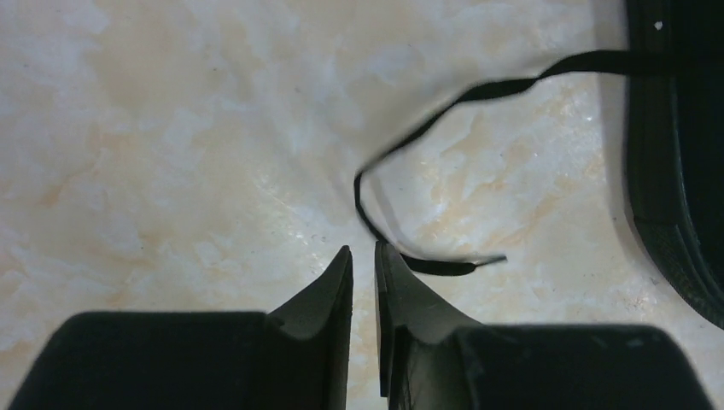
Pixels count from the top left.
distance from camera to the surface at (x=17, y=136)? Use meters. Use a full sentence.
The depth of the surface at (x=17, y=136) is 0.195 meters.
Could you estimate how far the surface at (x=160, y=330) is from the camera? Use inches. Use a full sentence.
The surface at (x=160, y=330) sits 1.3 inches from the camera.
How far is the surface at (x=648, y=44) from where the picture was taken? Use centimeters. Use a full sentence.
Seen from the camera, the surface at (x=648, y=44) lies at a depth of 15.4 centimeters.
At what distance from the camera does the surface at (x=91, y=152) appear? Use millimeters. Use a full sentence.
The distance from the camera to the surface at (x=91, y=152) is 197 millimeters.
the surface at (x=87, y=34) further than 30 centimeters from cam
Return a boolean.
False
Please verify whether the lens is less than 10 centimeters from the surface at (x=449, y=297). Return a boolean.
False
